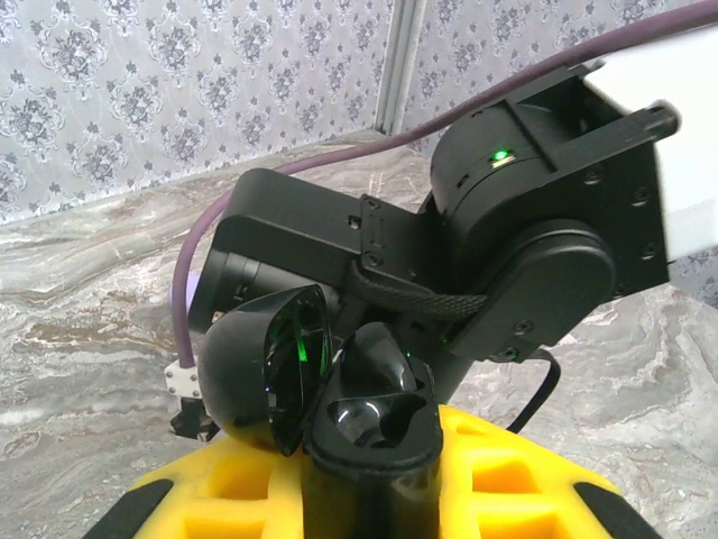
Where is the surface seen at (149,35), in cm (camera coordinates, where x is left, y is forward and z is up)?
(25.8, 52.4, 28.2)

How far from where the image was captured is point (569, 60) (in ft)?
0.537

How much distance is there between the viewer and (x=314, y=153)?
73.8 cm

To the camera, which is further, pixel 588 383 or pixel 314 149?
pixel 314 149

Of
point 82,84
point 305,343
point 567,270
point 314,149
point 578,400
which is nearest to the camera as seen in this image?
point 305,343

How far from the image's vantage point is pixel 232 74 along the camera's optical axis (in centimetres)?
62.9

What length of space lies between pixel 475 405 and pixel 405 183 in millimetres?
408

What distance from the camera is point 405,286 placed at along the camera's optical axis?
155 millimetres

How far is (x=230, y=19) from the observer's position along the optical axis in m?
0.586

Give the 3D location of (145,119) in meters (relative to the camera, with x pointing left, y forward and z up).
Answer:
(0.286, 0.570, 0.196)

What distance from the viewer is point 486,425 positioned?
0.079 m

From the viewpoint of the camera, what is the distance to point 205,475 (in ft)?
0.210

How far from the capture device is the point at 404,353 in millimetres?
85

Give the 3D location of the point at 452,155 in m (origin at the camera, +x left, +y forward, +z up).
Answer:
(-0.034, 0.168, 0.044)

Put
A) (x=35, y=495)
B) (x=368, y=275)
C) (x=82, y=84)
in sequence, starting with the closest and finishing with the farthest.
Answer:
(x=368, y=275) → (x=35, y=495) → (x=82, y=84)

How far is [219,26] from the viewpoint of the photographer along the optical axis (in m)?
0.580

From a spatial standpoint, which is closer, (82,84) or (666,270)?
(666,270)

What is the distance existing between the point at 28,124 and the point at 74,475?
39.2cm

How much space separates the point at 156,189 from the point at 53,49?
0.185 m

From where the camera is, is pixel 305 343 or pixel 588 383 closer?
pixel 305 343

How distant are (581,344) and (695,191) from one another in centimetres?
39.1

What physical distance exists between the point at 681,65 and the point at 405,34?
0.769 meters

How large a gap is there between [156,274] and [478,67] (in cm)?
61.6
